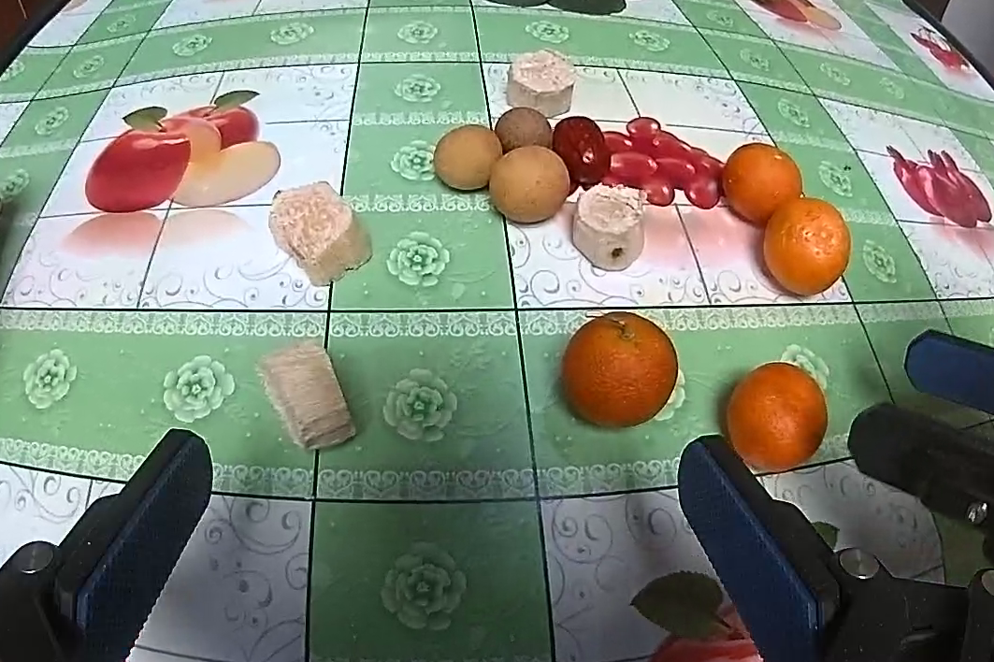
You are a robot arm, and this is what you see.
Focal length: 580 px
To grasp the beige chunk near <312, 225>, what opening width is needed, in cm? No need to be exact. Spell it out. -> two centimetres
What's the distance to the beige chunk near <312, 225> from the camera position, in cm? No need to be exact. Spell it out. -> seventeen centimetres
